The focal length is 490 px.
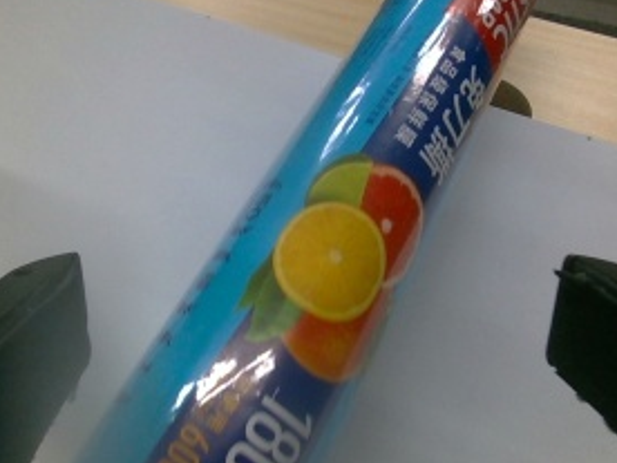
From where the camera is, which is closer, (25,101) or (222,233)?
(222,233)

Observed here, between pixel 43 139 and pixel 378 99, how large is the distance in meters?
0.158

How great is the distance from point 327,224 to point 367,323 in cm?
2.8

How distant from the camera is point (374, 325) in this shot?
13.1 centimetres

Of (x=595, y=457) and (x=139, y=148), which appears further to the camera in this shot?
(x=139, y=148)

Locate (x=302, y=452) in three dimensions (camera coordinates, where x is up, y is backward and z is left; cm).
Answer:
(-5.2, -11.2, 0.1)

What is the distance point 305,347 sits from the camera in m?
0.117

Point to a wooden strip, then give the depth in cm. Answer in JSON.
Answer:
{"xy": [604, 81], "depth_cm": 25.9}

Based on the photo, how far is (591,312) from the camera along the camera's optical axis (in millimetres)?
85

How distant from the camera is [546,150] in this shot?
0.217m

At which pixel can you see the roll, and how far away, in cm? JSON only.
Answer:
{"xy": [336, 262], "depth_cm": 12.7}

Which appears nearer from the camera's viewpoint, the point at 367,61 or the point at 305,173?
the point at 305,173

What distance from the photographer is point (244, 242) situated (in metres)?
0.133

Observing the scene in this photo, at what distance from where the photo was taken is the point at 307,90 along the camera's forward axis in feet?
0.761

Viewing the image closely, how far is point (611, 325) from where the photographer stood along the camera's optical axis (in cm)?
8.1

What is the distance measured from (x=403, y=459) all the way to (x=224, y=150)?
141 mm

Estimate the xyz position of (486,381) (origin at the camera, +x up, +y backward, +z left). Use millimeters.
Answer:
(-51, -169, -60)

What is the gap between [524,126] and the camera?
8.78 inches

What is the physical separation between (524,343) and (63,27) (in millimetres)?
267
